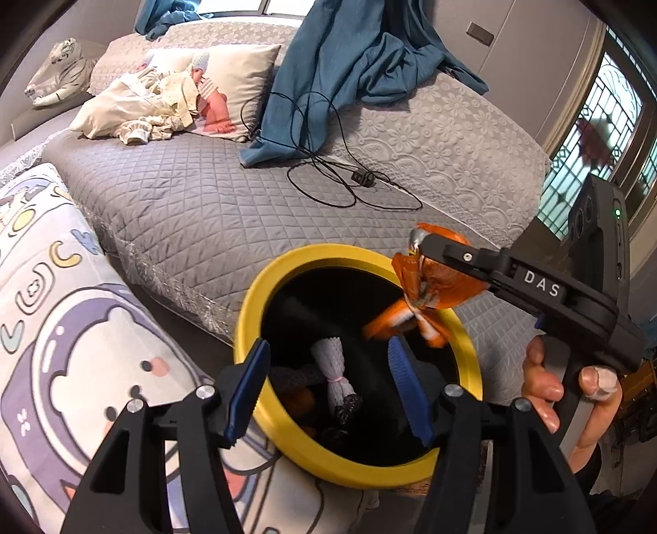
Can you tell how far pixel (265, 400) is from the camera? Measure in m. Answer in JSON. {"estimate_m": 0.154}
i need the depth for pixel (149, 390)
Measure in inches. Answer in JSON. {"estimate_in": 4.9}
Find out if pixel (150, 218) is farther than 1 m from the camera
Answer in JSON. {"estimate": false}
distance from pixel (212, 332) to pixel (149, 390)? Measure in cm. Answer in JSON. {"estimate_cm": 39.8}
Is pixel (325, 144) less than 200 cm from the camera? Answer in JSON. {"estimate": true}
